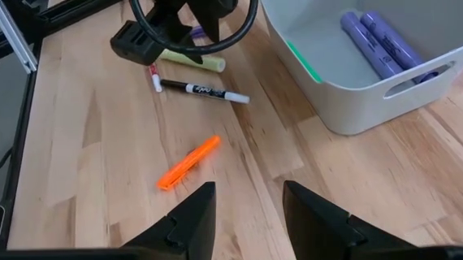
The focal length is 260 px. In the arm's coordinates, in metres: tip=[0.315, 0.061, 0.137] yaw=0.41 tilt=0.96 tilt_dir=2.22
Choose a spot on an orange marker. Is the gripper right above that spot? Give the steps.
Orange marker: pixel (188, 162)
Spot straight below the gripper: (294, 253)
Offset right in the image ≈ -0.101 m
Offset up in the image ≈ 0.098 m
Image right, in the arm's axes = (cos(yaw), sin(yaw)) = (cos(0.41), sin(0.41)) = (0.917, 0.399)
Image up, in the arm's axes = (-sin(yaw), cos(yaw)) = (-0.399, 0.917)
Move = offset right · image right + offset up · image up = -0.101 · (0.917, 0.399) + 0.098 · (-0.399, 0.917) = (-0.132, 0.050) m
Target = tip + move = (0.315, 0.061) + (-0.132, 0.050) = (0.183, 0.111) m
Distance to move = √((-0.132)² + 0.050²) = 0.141 m
Lined up (within 0.02 m)? 0.141 ≥ 0.02, so no
